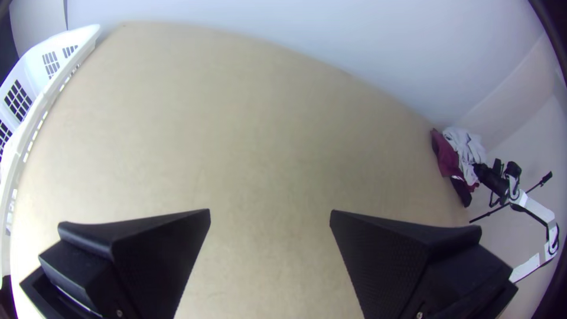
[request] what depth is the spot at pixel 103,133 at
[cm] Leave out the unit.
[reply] 20.1
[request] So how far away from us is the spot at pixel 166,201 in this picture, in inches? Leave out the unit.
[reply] 8.0
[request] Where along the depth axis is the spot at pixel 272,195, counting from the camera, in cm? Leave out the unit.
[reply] 25.2
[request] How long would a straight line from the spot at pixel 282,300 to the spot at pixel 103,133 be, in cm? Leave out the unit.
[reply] 30.5
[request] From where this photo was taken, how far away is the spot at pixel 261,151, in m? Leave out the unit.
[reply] 0.277
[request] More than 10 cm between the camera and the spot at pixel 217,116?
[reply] yes
